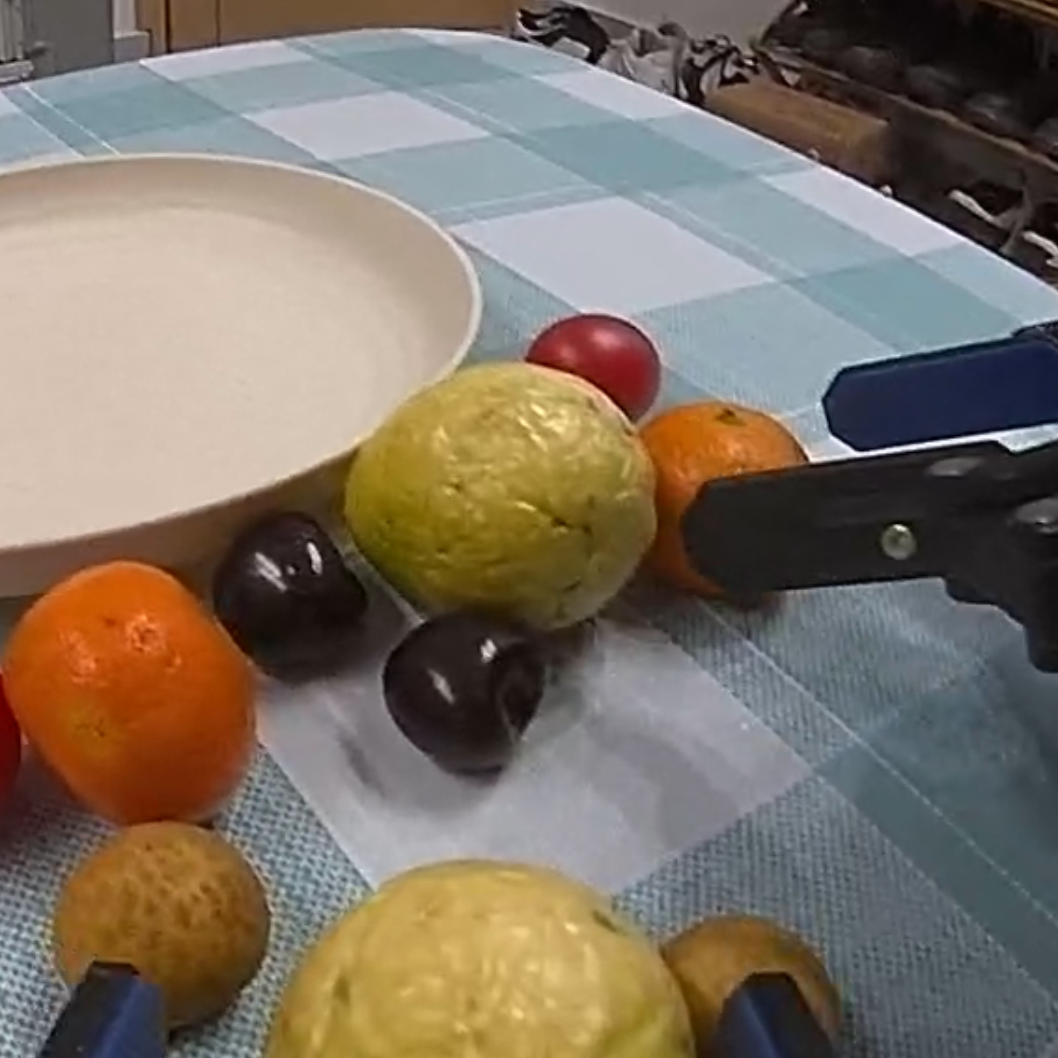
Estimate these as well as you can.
Of the yellow-green round fruit located at (504,493) and the orange located at (131,695), which is a longer way from the camera? Tell me briefly.
The yellow-green round fruit is farther.
Of the large yellow-green fruit located at (473,1057) and the cream plate, which is a longer way from the camera? Tell me briefly.
The cream plate is farther.
the orange located at (131,695) how wide
Tell me briefly.
3.8 cm wide.
For the log: distance between the orange located at (131,695) and the large yellow-green fruit located at (473,1057)? Tell me briefly.
~7.1 cm
Would you mind estimating how wide the yellow-green round fruit located at (504,493) is? Tell me briefly.
About 4.7 cm, judging by the image.
If you stretched a string from the yellow-green round fruit located at (504,493) straight to the cream plate located at (6,383), how long would it be? Tell me briefly.
roughly 14.7 cm
